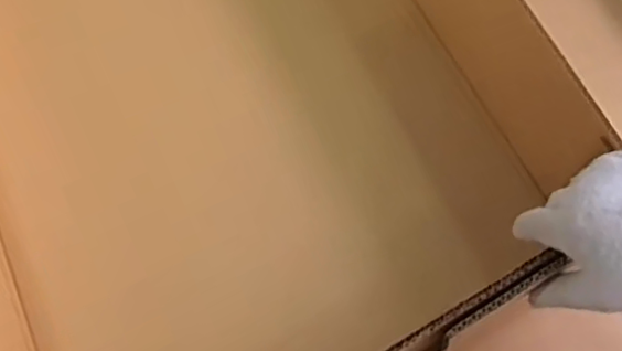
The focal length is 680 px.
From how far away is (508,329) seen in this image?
1.978 feet

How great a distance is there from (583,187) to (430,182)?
23.3cm

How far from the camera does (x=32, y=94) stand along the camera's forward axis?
2.411 feet

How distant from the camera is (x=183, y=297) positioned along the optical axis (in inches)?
26.59

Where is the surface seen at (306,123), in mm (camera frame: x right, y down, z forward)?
(-3, -56, 714)

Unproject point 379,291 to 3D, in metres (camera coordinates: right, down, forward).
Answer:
(0.069, 0.111, 0.667)

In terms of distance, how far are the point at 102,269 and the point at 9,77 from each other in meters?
0.232

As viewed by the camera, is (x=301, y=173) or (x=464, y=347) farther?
(x=301, y=173)

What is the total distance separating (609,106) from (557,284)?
37.5cm

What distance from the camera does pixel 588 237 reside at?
43.0 centimetres

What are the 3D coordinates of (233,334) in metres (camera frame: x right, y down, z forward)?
(-0.068, 0.146, 0.671)

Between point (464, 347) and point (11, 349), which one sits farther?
point (11, 349)

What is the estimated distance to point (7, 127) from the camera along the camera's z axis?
728 mm

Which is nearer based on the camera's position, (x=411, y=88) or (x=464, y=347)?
(x=464, y=347)

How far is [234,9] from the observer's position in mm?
761

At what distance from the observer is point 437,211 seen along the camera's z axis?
669 millimetres

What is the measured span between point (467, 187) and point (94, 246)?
355 millimetres

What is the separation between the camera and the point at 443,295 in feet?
2.135

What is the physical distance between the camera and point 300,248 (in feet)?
2.244

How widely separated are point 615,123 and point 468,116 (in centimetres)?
20.7

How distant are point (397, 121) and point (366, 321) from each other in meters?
0.200
